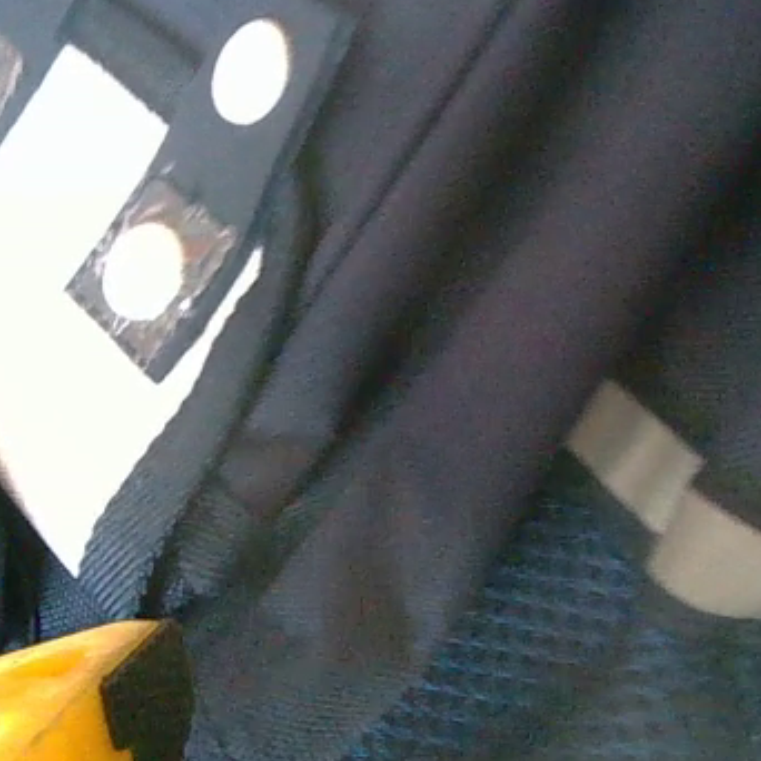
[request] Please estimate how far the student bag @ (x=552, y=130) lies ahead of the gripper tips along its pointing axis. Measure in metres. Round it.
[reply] 0.05 metres.
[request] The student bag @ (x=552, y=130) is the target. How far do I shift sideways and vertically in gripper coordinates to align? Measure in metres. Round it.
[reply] 0.01 metres to the right, 0.05 metres up.
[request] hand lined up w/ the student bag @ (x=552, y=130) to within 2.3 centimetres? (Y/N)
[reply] N
